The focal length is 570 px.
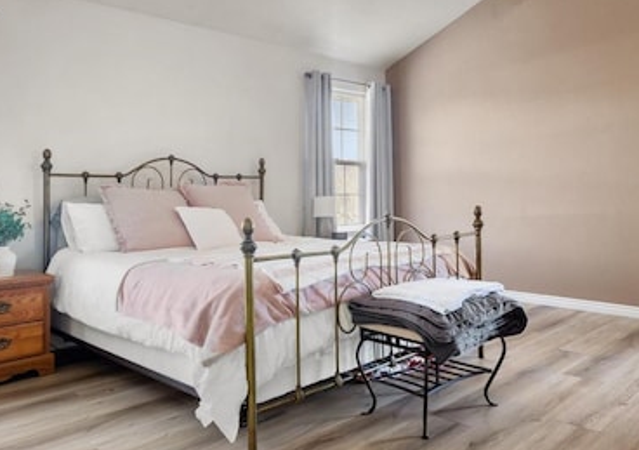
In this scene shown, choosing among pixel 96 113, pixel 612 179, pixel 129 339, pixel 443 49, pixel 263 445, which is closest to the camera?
pixel 263 445

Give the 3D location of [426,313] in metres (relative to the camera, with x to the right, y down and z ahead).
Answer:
(0.46, 0.39, 2.49)

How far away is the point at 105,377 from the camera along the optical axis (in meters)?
3.28

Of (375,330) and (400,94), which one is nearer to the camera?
(375,330)

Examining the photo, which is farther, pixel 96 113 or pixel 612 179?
pixel 612 179

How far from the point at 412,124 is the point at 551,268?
6.77ft

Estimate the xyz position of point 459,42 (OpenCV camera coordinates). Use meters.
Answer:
(1.36, -1.78, 5.74)

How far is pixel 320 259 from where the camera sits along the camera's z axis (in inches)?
117

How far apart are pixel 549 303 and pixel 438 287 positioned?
2908 millimetres

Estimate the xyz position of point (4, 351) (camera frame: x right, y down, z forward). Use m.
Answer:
(-1.76, 0.71, 3.10)

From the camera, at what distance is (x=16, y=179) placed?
3.61 metres

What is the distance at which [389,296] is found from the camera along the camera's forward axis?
2.68 meters

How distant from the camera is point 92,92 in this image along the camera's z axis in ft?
13.0

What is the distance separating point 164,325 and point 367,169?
3.84m

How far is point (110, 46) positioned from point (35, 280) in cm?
180

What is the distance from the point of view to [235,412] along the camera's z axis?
233cm

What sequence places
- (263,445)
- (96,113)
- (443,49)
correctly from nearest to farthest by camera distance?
(263,445) → (96,113) → (443,49)

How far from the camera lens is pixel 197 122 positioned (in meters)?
4.58

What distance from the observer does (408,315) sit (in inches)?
99.8

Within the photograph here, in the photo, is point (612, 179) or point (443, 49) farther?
point (443, 49)

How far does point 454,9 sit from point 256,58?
6.54 feet

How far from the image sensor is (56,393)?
9.84ft

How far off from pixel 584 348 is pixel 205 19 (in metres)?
3.65
